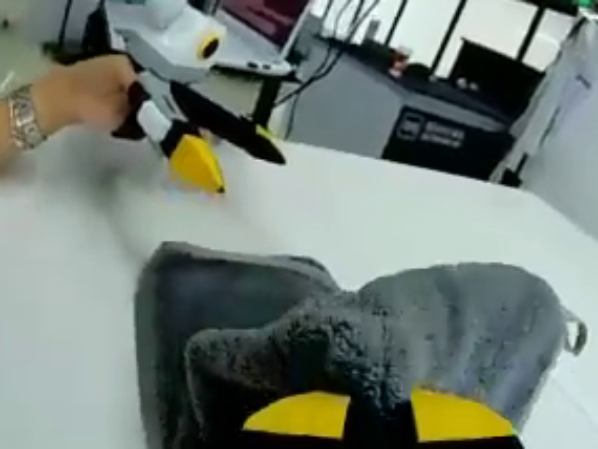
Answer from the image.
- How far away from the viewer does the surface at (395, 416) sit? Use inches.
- 4.1 in
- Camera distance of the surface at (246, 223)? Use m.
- 0.477 m
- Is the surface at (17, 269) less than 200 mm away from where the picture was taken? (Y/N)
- N
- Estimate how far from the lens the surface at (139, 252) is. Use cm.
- 37.2 cm
